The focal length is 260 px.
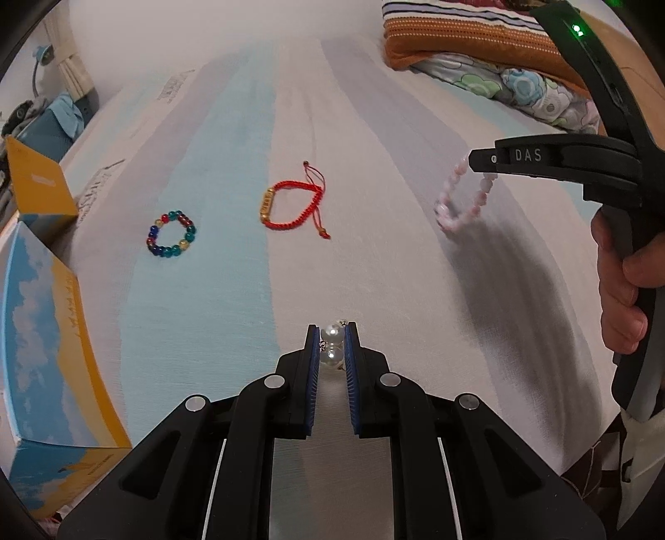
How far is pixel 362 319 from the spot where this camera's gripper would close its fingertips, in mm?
55

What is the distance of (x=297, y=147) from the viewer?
30.5 cm

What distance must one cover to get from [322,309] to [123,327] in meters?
0.186

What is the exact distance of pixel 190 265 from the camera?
0.208 m

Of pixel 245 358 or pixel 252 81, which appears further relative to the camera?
pixel 252 81

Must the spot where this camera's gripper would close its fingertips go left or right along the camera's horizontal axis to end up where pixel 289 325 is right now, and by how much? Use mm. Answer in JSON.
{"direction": "left", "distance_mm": 29}

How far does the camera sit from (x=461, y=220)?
0.219 m

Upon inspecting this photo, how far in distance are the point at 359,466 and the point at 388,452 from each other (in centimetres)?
2.1

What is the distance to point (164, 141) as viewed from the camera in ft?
1.212

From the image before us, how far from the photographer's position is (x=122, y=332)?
0.561ft

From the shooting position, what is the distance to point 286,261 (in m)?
0.206

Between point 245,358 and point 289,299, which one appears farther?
point 289,299

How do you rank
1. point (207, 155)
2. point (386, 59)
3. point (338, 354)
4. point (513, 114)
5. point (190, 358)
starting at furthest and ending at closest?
point (386, 59) > point (513, 114) > point (207, 155) > point (190, 358) > point (338, 354)

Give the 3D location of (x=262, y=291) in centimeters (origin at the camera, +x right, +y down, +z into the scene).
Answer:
(-5.2, 1.4, 19.2)

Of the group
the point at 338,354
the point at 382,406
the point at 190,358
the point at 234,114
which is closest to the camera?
the point at 382,406

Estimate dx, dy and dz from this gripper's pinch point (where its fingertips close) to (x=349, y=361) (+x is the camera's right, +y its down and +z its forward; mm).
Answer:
(7, -1, -38)

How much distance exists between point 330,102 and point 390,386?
0.484 metres

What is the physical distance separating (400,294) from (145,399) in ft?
0.723

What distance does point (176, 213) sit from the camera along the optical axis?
243 mm

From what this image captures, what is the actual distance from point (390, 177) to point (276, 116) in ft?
0.830

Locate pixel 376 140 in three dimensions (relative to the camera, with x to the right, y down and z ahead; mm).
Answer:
(63, -182, 314)

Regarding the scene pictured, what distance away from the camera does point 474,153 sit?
0.164 metres

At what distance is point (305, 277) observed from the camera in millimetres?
198

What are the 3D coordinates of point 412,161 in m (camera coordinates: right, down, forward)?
(0.101, -0.138, 0.284)

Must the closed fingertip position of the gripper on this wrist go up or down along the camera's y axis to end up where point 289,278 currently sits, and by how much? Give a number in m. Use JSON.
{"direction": "up", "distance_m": 0.031}

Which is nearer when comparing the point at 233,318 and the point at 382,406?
the point at 382,406

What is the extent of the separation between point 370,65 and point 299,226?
2.281 ft
